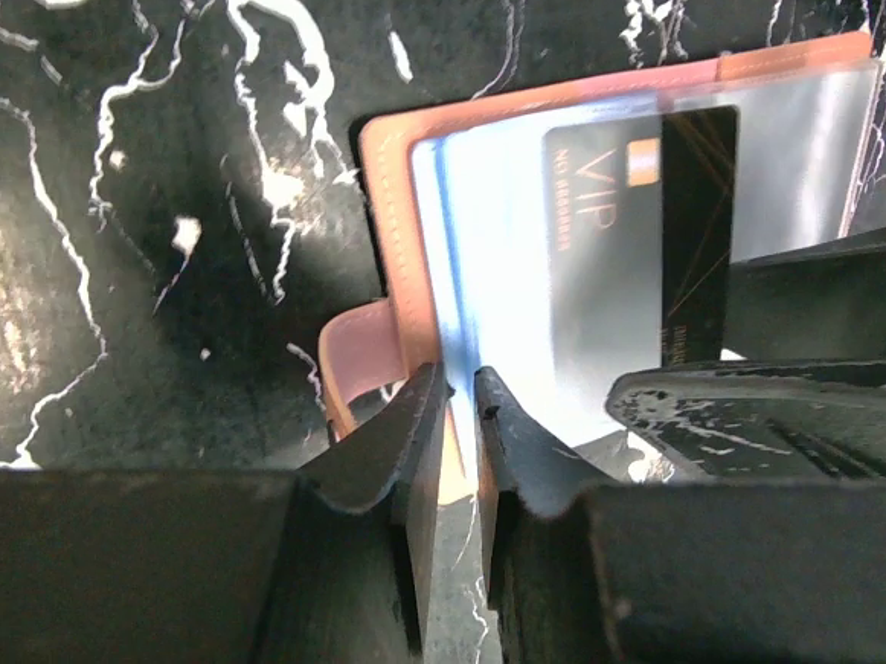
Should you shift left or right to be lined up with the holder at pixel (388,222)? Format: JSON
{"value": "left"}
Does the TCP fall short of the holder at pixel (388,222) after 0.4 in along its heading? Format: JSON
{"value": true}
